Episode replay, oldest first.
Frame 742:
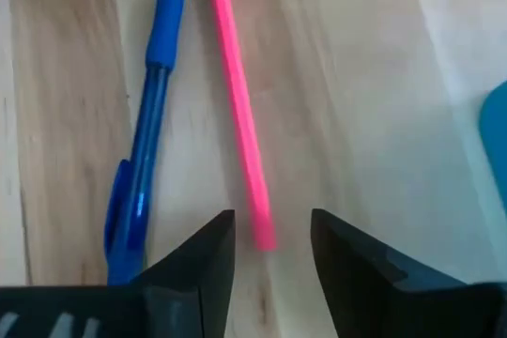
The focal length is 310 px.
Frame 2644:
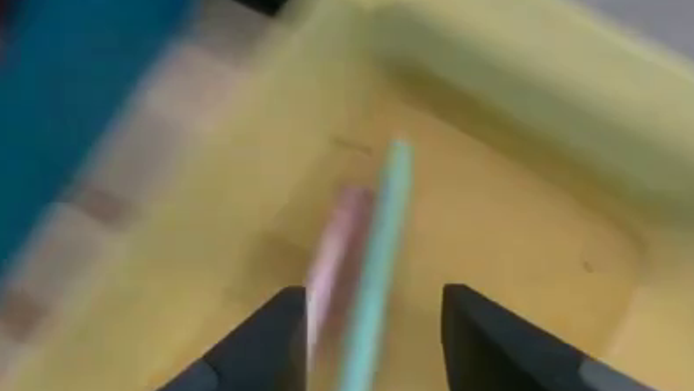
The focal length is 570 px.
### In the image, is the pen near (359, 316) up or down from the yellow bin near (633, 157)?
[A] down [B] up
A

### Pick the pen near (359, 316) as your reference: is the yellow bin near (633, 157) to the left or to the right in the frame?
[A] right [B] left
A

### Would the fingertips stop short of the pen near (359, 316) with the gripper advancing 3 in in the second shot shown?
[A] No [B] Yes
A

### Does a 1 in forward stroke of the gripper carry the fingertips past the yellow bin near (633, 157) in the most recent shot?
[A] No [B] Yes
A

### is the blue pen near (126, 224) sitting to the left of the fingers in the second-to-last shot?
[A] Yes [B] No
A

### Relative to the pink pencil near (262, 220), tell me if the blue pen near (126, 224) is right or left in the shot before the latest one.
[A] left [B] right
A

